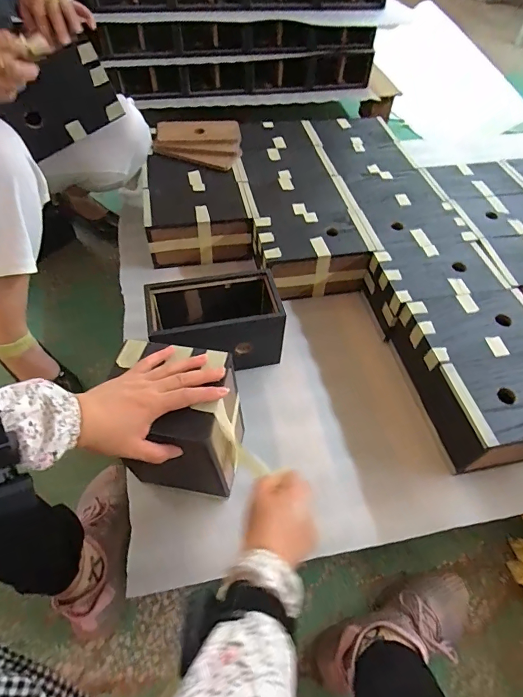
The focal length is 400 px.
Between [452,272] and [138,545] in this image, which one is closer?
[138,545]

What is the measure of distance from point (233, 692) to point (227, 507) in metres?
0.300

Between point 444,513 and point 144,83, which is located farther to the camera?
point 144,83

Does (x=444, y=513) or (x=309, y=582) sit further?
(x=309, y=582)

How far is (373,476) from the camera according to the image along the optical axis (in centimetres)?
62.4

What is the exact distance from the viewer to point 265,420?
0.682 meters

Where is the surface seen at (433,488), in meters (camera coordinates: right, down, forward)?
(0.264, 0.215, 0.612)

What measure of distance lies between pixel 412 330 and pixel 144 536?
524 mm

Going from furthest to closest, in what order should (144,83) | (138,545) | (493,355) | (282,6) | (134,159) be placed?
(144,83), (282,6), (134,159), (493,355), (138,545)

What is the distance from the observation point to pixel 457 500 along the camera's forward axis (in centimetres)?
59.2

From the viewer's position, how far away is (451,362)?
1.991ft

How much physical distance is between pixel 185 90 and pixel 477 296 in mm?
1244

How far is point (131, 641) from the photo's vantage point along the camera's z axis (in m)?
0.591

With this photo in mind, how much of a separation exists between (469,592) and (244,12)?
1.528 meters

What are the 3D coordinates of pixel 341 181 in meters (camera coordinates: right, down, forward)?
(0.183, -0.381, 0.906)

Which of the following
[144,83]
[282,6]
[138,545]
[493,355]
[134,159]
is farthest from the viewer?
[144,83]

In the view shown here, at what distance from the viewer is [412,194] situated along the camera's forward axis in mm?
900

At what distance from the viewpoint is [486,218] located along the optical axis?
853mm

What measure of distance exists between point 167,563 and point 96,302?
2.242 ft

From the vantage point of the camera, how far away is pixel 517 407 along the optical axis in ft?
1.853

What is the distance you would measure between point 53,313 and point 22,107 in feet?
1.430

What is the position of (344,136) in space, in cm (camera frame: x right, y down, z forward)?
(21.8, -55.6, 104.2)

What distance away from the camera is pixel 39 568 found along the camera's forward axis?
20.33 inches
